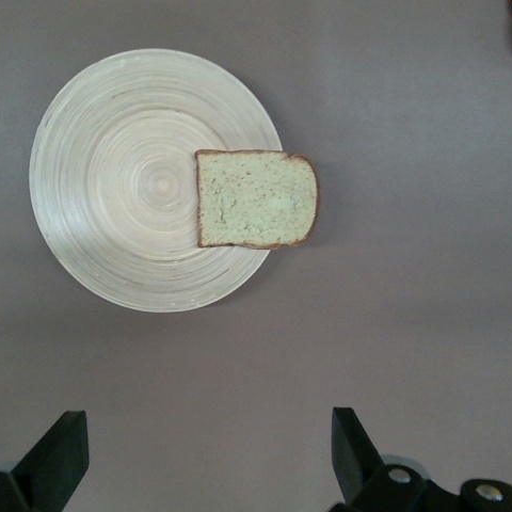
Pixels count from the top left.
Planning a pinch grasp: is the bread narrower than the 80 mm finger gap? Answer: no
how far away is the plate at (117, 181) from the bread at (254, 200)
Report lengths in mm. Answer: approximately 173 mm
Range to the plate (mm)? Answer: approximately 510 mm
